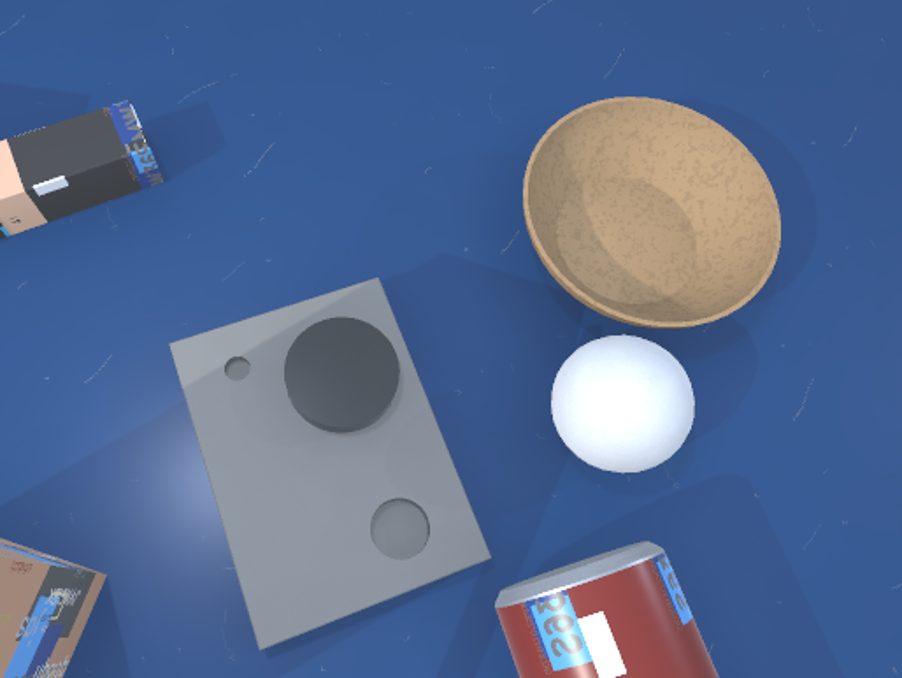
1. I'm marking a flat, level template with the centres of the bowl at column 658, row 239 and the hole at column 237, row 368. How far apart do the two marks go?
roughly 0.198 m
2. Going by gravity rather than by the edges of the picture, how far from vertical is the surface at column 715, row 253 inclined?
roughly 44 deg
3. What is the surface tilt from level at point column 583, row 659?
roughly 31 deg
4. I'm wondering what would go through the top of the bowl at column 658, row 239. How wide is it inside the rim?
roughly 0.114 m
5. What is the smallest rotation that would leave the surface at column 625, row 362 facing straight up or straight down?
roughly 24 deg
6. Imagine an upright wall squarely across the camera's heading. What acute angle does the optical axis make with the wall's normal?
roughly 68 deg
